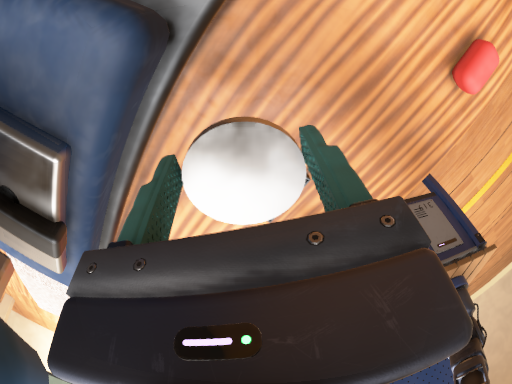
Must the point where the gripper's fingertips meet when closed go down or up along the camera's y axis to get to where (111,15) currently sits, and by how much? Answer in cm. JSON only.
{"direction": "up", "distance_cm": 10.0}

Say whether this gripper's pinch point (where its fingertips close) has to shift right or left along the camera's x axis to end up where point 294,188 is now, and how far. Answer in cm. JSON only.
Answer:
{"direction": "right", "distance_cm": 3.7}

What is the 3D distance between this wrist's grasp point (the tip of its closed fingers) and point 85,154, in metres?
0.143

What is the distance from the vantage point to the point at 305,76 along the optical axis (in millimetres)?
280

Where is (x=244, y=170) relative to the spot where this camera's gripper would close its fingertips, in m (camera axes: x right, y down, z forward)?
(0.004, 0.011, -0.001)

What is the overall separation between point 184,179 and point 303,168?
76 millimetres

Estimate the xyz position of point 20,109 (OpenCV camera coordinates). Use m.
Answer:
(-0.212, -0.074, 0.137)

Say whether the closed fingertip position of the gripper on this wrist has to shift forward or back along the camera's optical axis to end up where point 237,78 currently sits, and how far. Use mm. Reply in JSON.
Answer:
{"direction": "forward", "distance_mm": 128}

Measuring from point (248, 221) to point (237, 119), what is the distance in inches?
3.03

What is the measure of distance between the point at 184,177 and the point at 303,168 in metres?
0.075

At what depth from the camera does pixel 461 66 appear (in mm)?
236

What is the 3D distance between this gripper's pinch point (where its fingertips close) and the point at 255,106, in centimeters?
17.6

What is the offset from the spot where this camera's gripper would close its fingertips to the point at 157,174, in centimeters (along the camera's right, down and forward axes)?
(-4.5, 1.4, -2.1)

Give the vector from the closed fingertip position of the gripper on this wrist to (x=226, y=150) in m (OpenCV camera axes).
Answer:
(-0.006, 0.000, -0.010)

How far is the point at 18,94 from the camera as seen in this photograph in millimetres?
128

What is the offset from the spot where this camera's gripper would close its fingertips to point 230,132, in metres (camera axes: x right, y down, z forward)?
(-0.003, -0.009, -0.017)

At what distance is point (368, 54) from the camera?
0.260 meters

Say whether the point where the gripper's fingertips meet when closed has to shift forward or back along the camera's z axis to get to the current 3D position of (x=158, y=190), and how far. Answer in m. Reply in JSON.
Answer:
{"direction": "back", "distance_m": 0.033}

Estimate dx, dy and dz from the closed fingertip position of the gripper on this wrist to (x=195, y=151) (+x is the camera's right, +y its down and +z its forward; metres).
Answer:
(-0.025, 0.001, -0.011)

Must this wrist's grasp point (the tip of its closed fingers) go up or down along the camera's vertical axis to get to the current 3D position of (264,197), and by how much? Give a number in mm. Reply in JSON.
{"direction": "down", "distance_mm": 28}
